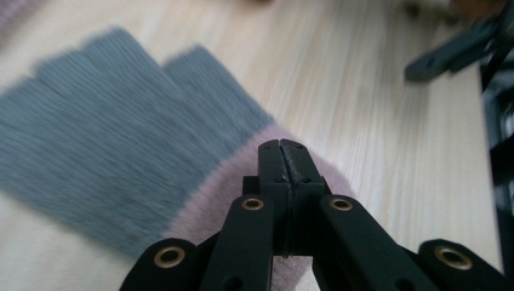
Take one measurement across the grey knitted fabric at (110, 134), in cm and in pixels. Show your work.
True size ≈ 11.0 cm
Edge pixels: (40, 209), (193, 49)
Size in the image = sqrt((193 - 40)^2 + (209 - 49)^2) = 221 px
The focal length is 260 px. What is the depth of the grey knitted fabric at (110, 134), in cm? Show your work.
Distance from the camera = focal length * true size / size in the image = 260 * 11.0 / 221 = 12.9 cm
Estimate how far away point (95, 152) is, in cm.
12.1
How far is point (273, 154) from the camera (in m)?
0.097
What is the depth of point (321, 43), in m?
0.184
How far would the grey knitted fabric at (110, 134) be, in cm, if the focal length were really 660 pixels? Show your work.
Distance from the camera = focal length * true size / size in the image = 660 * 11.0 / 221 = 32.9 cm
